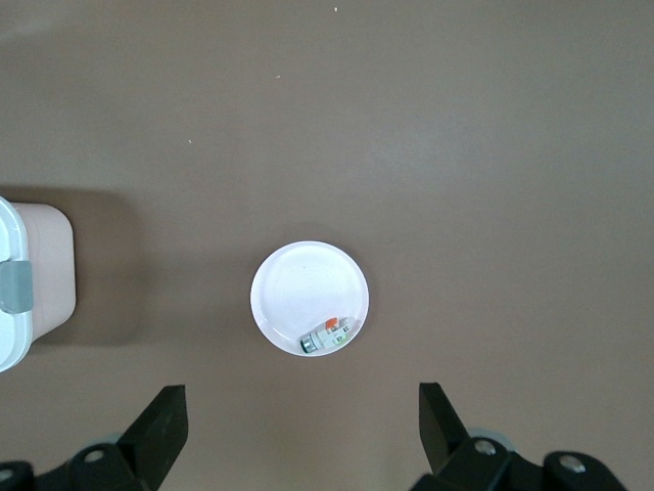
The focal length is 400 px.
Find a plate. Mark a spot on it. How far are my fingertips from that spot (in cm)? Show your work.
Where the fingertips would meet: pixel (303, 391), depth ~ 16.4 cm
Plate: pixel (308, 283), depth ~ 63.0 cm
Ahead = object depth - fingertip depth = 63.0 - 16.4 = 46.6 cm
Right of the fingertips ~ -2.3 cm
Down from the fingertips ~ -0.2 cm
Distance = sqrt(ahead**2 + right**2 + down**2) = sqrt(46.6**2 + (-2.3)**2 + (-0.2)**2) = 46.7 cm
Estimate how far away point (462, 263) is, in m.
0.623
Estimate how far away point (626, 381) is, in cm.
63.9
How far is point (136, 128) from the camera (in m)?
0.610
